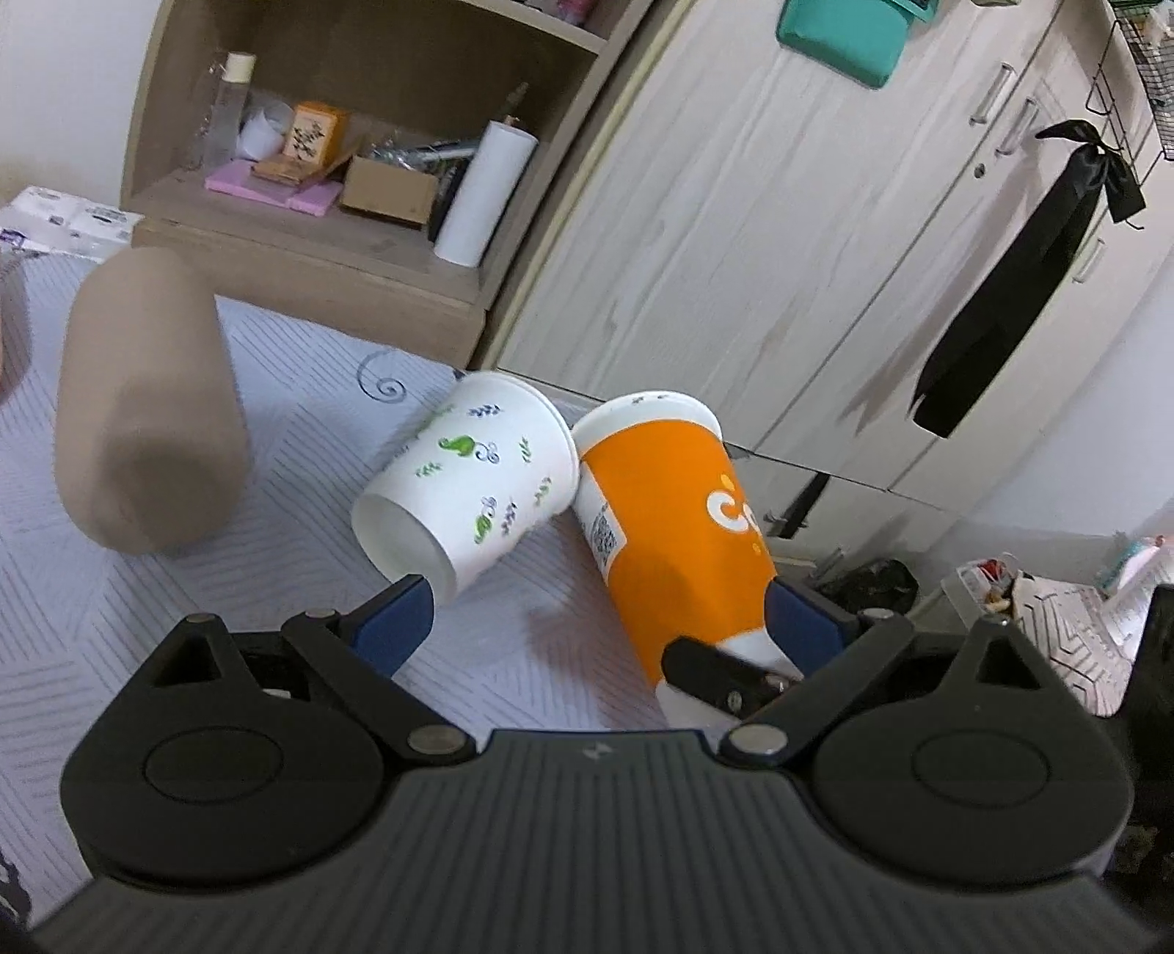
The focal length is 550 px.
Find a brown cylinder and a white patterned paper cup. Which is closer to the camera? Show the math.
Brown cylinder: at (152, 439), depth ≈ 11.9 cm
White patterned paper cup: at (491, 465), depth ≈ 19.3 cm
Depths: 11.9 < 19.3
Answer: brown cylinder
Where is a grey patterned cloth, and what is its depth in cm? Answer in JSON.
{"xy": [532, 650], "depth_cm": 21.2}
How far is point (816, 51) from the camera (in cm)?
37.4
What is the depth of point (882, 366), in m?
0.67
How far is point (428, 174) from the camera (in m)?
0.61
